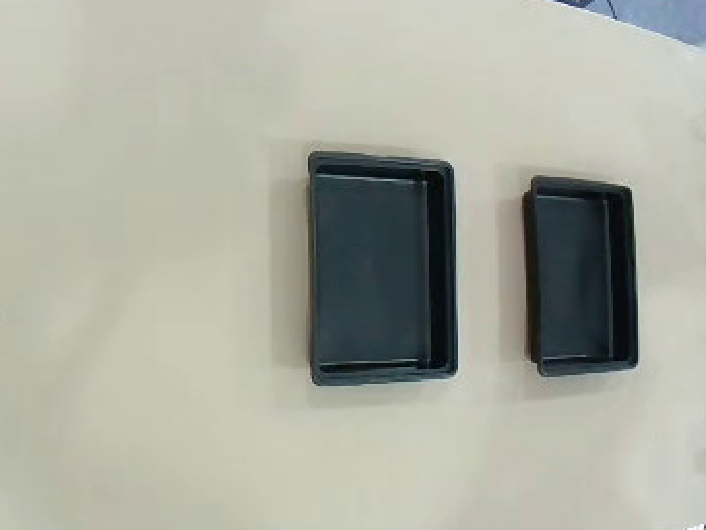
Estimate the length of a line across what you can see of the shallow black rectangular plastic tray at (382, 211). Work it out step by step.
Actual size ≈ 12.9 cm
Opposite edges: (311, 269), (456, 267)
Size in pixels = √((456 − 311)² + (269 − 267)²) = 145 px
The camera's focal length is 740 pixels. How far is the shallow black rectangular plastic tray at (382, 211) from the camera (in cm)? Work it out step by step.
Depth = focal length × actual size ÷ size in pixels = 740 × 12.9 ÷ 145 = 65.8 cm
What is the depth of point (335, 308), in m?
0.63
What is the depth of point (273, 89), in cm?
59.6
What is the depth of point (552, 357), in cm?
70.2
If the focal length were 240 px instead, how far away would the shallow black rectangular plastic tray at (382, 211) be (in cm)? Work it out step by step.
Depth = focal length × actual size ÷ size in pixels = 240 × 12.9 ÷ 145 = 21.4 cm
